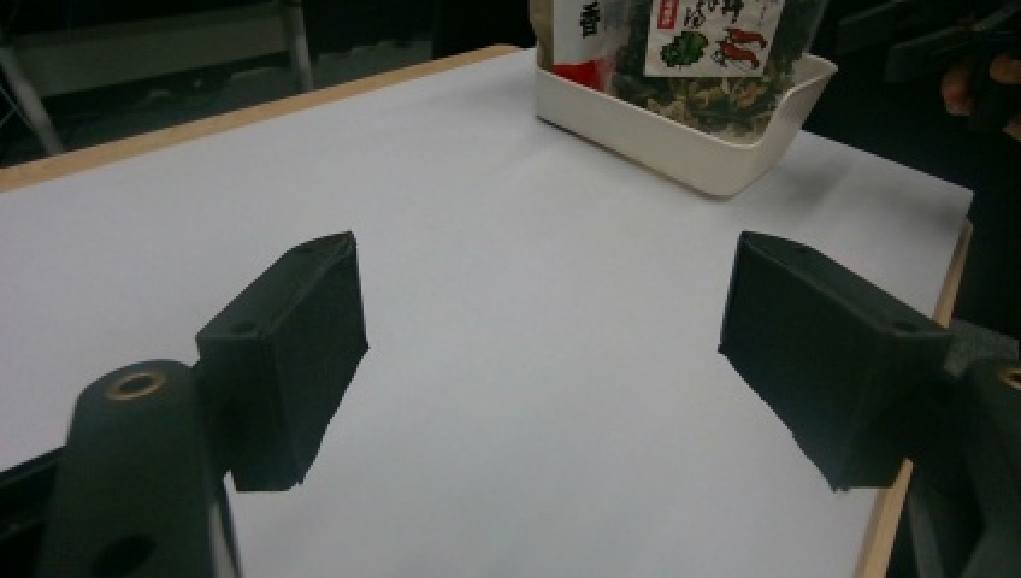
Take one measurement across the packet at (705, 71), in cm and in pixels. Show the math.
True size ≈ 19.7 cm
Edge pixels: (550, 71), (793, 71)
Apparent size = 793 - 550 = 243 px
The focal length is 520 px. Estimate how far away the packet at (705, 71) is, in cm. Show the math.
Distance = focal length · true size / apparent size = 520 · 19.7 / 243 = 42.2 cm
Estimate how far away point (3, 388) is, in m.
0.234
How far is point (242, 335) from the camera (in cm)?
7.0
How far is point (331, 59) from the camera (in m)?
2.412
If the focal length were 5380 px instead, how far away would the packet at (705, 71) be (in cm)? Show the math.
Distance = focal length · true size / apparent size = 5380 · 19.7 / 243 = 436.2 cm
